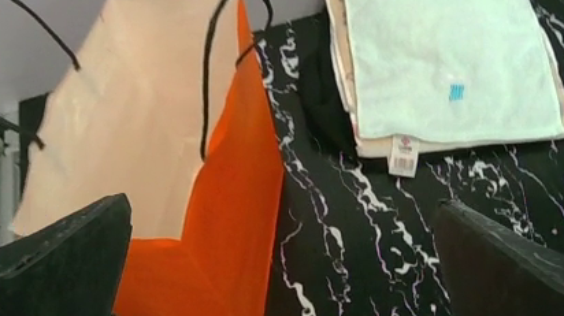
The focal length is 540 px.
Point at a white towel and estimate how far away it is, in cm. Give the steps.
Location: (452, 63)
Edges: (353, 60), (543, 41)
Size in the image = sqrt((543 - 353)^2 + (60 - 41)^2) = 191 px
Real size ≈ 23.1 cm
Depth = focal length * real size / size in the image = 540 * 23.1 / 191 = 65.3 cm
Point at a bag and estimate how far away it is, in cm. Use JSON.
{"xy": [123, 130], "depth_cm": 47.5}
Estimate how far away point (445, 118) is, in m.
0.620
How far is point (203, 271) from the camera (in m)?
0.340
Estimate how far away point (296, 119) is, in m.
0.671
